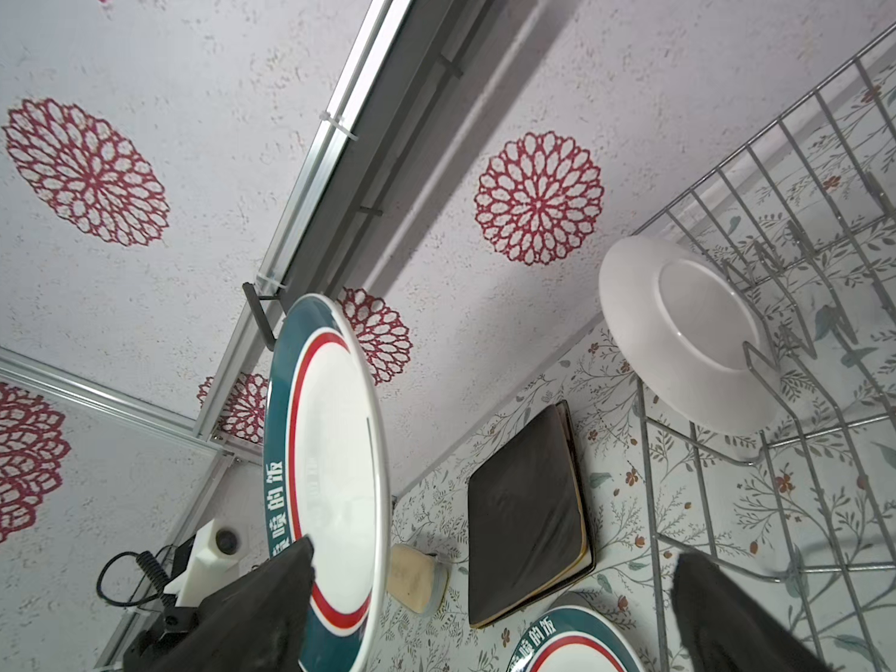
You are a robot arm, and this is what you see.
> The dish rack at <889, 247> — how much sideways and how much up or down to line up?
Go 31.9 centimeters to the right and 1.2 centimeters up.
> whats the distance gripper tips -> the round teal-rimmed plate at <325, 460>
Approximately 21.6 centimeters.
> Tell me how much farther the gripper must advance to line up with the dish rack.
I'd say 25.3 centimeters.
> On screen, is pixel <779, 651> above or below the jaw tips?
Pixel <779, 651> appears below the jaw tips in the shot.
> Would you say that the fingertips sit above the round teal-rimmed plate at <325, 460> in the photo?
No.
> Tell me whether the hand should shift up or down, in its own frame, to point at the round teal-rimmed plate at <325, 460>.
To aim directly at the round teal-rimmed plate at <325, 460>, the end effector must shift, in its own frame, down.
